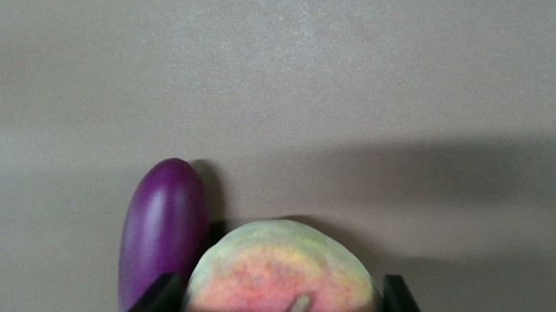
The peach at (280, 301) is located 38 millimetres from the end effector's fingertips.
